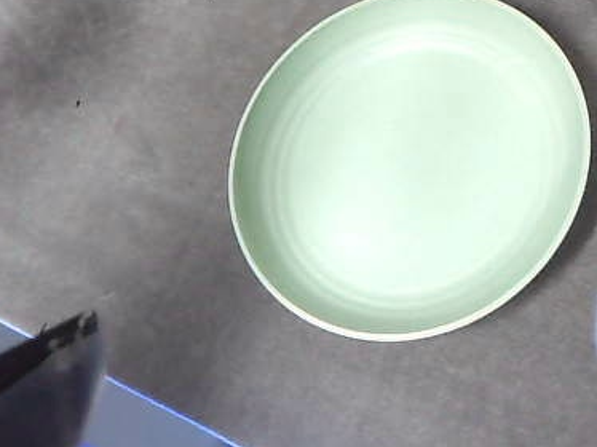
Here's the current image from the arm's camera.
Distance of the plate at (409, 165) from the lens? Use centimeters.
39.4 centimeters
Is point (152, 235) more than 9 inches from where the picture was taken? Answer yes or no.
yes
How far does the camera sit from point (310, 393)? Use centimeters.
38.4 centimeters
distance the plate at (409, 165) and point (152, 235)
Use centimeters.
16.7 centimeters
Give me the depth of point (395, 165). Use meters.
0.397 meters
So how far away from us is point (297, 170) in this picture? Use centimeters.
41.7 centimeters
